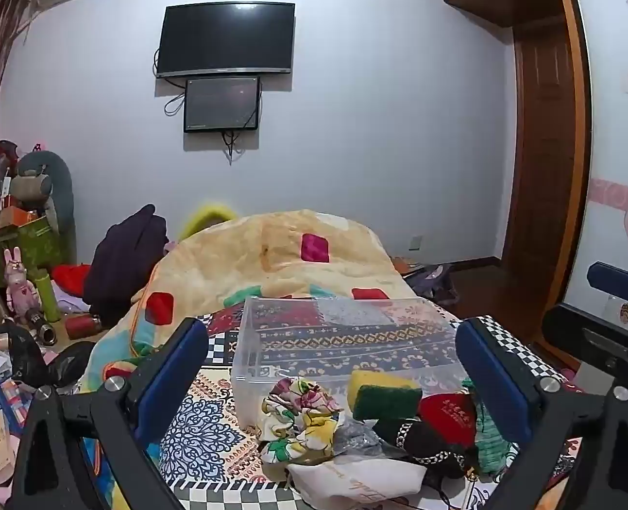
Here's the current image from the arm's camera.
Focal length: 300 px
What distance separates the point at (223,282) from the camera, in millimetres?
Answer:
756 millimetres
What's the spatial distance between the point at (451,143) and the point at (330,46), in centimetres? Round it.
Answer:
103 centimetres
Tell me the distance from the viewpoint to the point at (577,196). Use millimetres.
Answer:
876 millimetres
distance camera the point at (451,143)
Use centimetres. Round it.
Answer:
178 centimetres
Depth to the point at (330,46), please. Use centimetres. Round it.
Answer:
140 centimetres
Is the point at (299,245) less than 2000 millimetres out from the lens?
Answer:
yes
